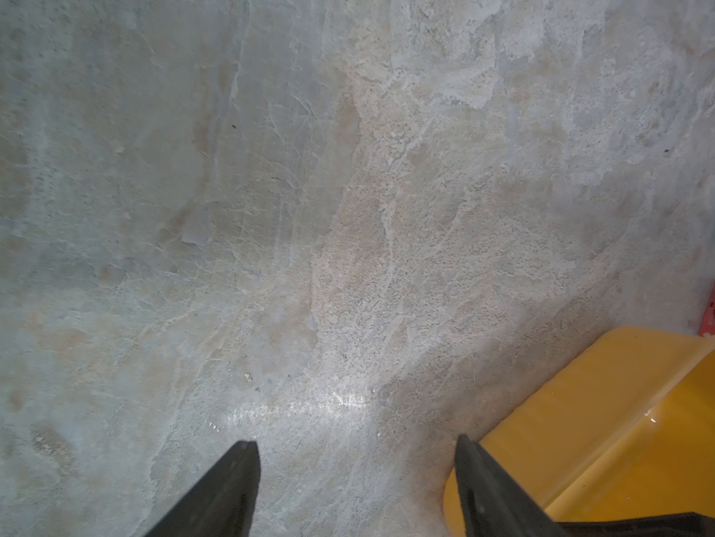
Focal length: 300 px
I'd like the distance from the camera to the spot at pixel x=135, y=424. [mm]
155
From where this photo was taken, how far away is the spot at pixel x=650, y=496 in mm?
246
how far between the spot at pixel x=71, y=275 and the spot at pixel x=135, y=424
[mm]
76
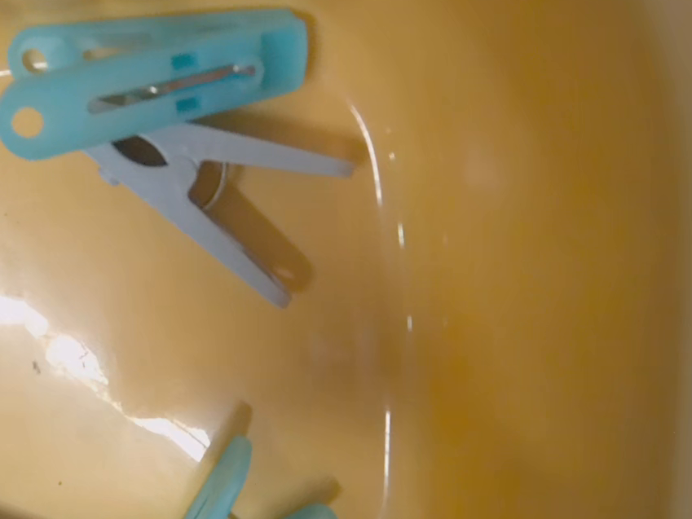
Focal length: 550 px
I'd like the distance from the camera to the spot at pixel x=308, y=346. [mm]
128
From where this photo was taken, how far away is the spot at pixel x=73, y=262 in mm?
113
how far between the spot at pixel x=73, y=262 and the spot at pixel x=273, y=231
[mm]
45
